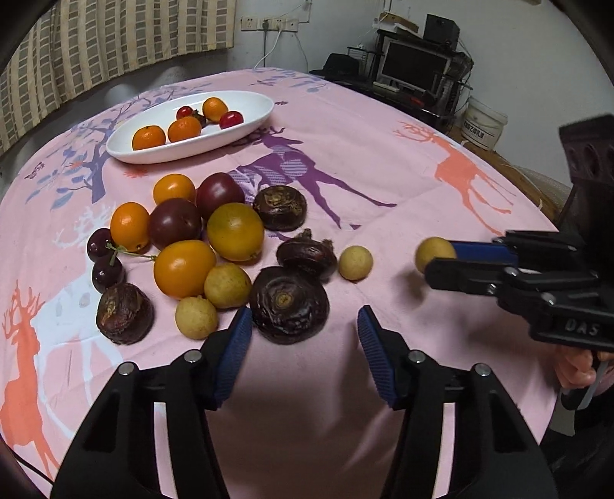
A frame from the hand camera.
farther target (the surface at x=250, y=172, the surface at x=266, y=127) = the surface at x=266, y=127
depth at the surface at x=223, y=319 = 13 centimeters
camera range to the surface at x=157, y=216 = 14 centimeters
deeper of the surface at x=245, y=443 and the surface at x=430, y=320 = the surface at x=430, y=320
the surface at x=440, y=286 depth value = 11 centimeters
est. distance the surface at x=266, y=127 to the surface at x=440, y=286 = 30 centimeters
